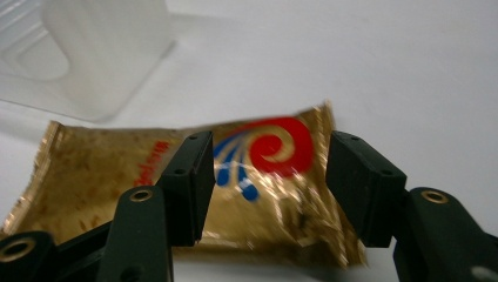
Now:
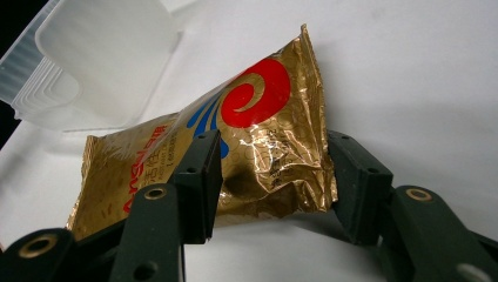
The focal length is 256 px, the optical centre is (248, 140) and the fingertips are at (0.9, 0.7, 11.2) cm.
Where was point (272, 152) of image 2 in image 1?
[299, 206]
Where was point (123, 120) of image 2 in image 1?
[96, 114]
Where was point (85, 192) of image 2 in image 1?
[43, 190]
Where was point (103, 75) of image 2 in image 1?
[94, 62]
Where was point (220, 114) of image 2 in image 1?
[248, 156]
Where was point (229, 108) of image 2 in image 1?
[257, 154]
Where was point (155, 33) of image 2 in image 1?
[153, 35]
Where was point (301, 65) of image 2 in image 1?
[321, 133]
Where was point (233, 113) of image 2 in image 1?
[262, 160]
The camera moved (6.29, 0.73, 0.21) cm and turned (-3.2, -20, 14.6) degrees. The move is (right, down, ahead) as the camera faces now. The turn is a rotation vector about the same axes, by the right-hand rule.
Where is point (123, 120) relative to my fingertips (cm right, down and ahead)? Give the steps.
Same point in image 1: (96, 114)
Lens distortion: small
With the camera's turn undone = (96, 114) rotated by (3.2, 20, -14.6) degrees = (196, 128)
Parallax in x = 196 − 123 = 73 px
Pixels from centre = 196 − 248 = -52 px
Depth = (focal length × move right − pixels from centre × move ahead) / parallax = (256 × 6.29 − (-52) × 0.21) / 73 = (1610.24 − (-10.92)) / 73 = 1621.16 / 73 = 22.2 cm
Right of the camera = (x − centre x) × depth / focal length = (123 − 248) × 22.2 / 256 = -10.8 cm
Down from the camera = (y − centre y) × depth / focal length = (120 − 140) × 22.2 / 256 = -1.7 cm
Offset = (right, down, depth) − fingertips = (-10.8, -1.7, 22.2) − (0.9, 0.7, 11.2) = (-11.7, -2.4, 11.0) cm
Would the fingertips close on that exact spot? no
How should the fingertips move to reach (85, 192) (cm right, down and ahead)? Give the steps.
Same point in image 1: (43, 190)
Lens distortion: small
With the camera's turn undone = (43, 190) rotated by (3.2, 20, -14.6) degrees = (175, 199)
Parallax in x = 175 − 85 = 90 px
Pixels from centre = 175 − 248 = -73 px
Depth = (focal length × move right − pixels from centre × move ahead) / parallax = (256 × 6.29 − (-73) × 0.21) / 90 = (1610.24 − (-15.33)) / 90 = 1625.57 / 90 = 18.1 cm
Right of the camera ≈ -11.7 cm
Down from the camera ≈ 3.7 cm
Offset = (right, down, depth) − fingertips = (-11.7, 3.7, 18.1) − (0.9, 0.7, 11.2) = (-12.6, 3.0, 6.9) cm
Would the fingertips close on that exact spot? no
